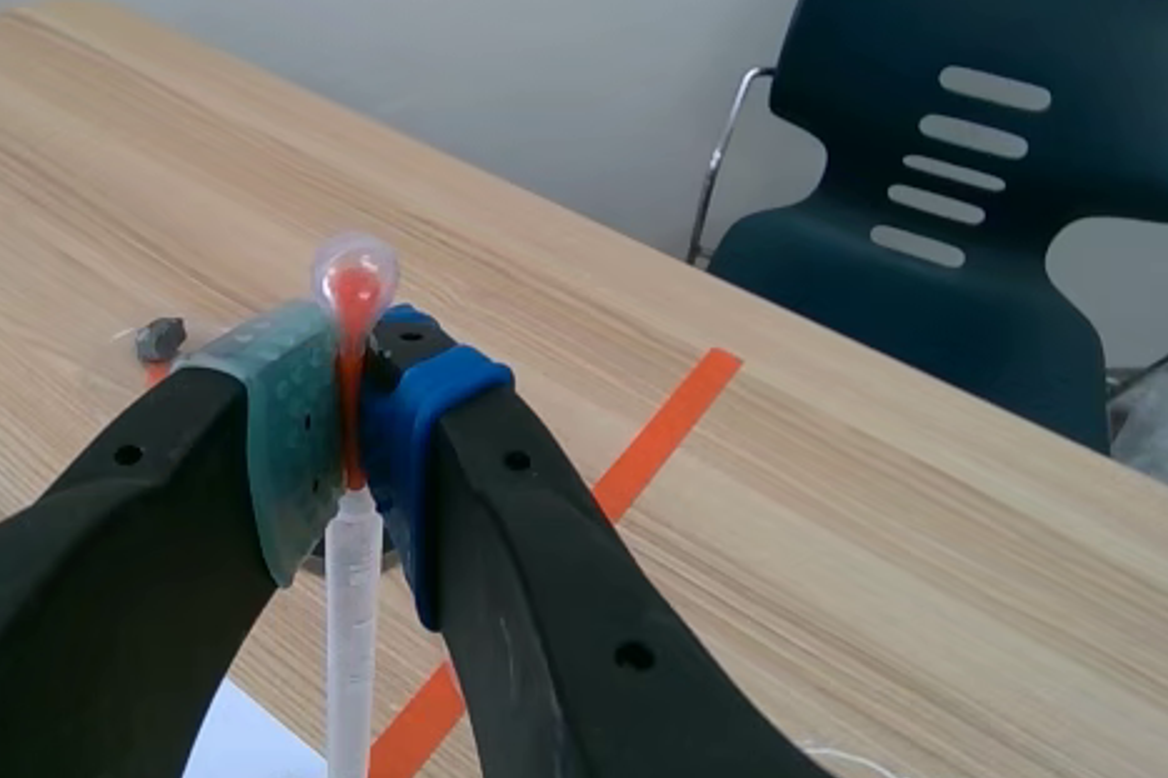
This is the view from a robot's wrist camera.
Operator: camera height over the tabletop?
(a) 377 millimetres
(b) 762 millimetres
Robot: a
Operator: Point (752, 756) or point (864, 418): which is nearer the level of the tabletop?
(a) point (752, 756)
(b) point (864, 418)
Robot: b
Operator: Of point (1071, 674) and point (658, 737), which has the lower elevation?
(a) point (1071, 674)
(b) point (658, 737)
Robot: a
